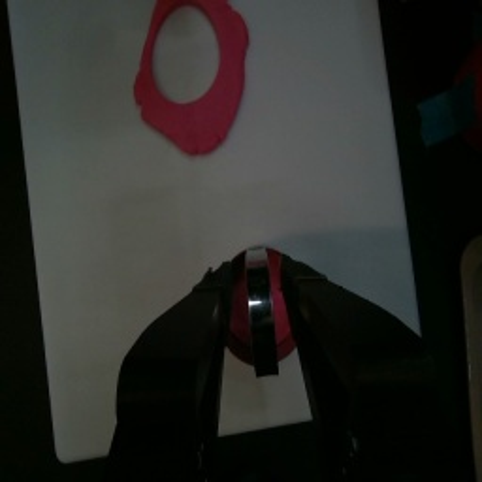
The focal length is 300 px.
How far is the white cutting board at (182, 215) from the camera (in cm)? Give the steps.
Real size: about 23.7 cm
Opposite edges: (32, 231), (399, 192)
Size in pixels = sqrt((399 - 32)^2 + (231 - 192)^2) = 369 px
Distance = focal length * real size / size in pixels = 300 * 23.7 / 369 = 19.3 cm
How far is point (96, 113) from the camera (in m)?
0.190
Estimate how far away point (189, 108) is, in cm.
18.6
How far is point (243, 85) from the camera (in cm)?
18.6
